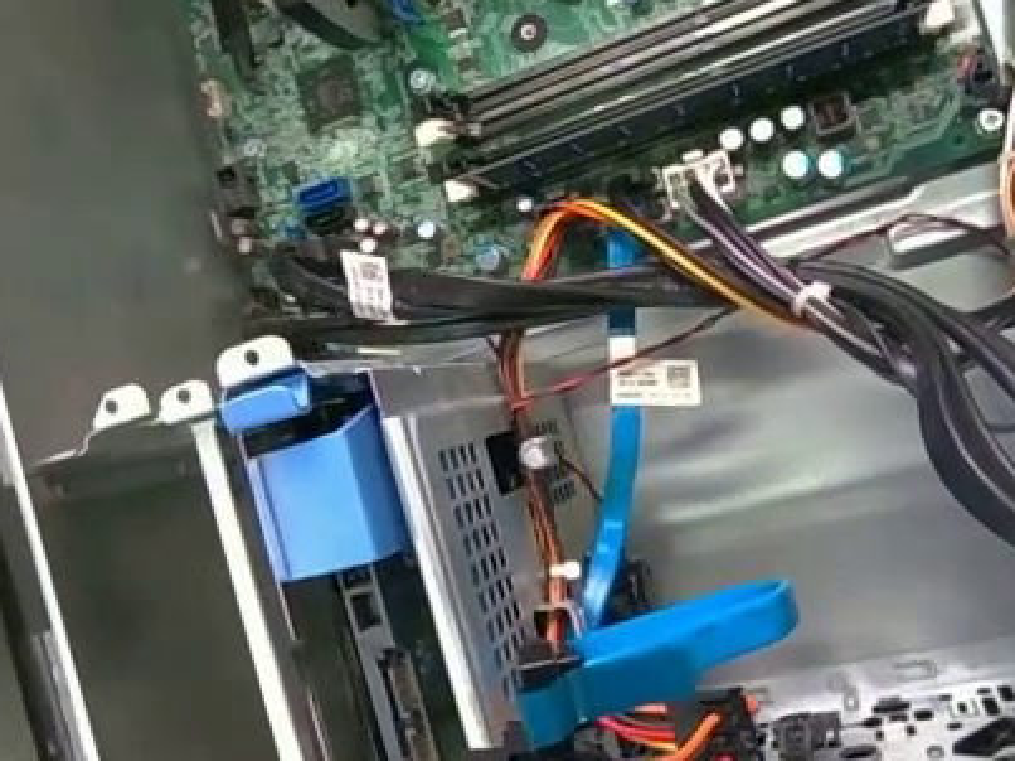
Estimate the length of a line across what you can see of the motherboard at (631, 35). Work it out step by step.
Real size ≈ 26.0 cm
Edges: (192, 35), (983, 35)
Size in the image = 983 − 192 = 791 px
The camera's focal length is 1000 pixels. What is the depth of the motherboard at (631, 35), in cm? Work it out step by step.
Distance = focal length × real size ÷ size in the image = 1000 × 26.0 ÷ 791 = 32.9 cm
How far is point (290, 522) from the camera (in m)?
0.199
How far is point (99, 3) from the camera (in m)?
0.314
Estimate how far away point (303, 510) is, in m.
0.198
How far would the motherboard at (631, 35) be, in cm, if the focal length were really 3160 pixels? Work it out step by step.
Distance = focal length × real size ÷ size in the image = 3160 × 26.0 ÷ 791 = 103.9 cm
